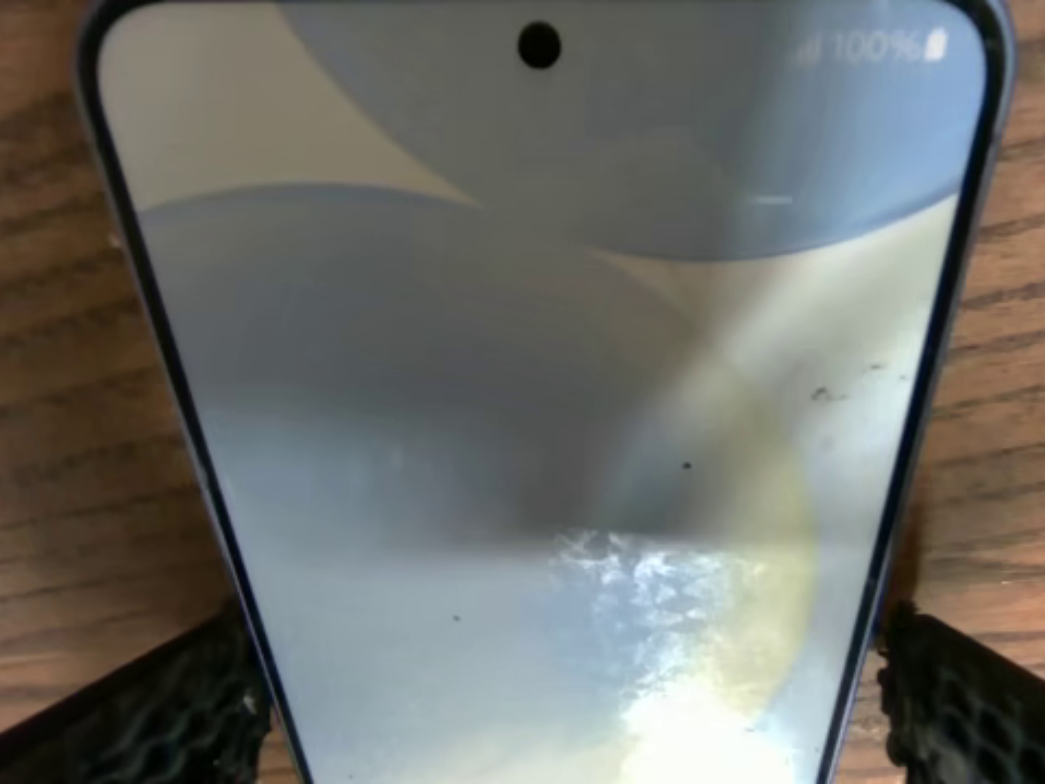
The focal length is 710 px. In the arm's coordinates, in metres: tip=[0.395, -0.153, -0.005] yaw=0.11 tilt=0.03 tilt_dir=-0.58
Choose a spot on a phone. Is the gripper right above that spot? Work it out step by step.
Phone: pixel (547, 238)
Where the gripper would land: (578, 643)
Offset right in the image ~ -0.004 m
Offset up in the image ~ 0.056 m
Image right, in the arm's axes = (cos(yaw), sin(yaw)) = (cos(0.11), sin(0.11)) = (0.994, 0.110)
Image up, in the arm's axes = (-sin(yaw), cos(yaw)) = (-0.110, 0.994)
Move = offset right * image right + offset up * image up = -0.004 * (0.994, 0.110) + 0.056 * (-0.110, 0.994) = (-0.010, 0.055) m
Goal = tip + move = (0.395, -0.153) + (-0.010, 0.055) = (0.385, -0.098) m
Distance to move = sqrt((-0.010)**2 + 0.055**2) = 0.056 m
Lined up (within 0.02 m)? 0.056 >= 0.02, so no
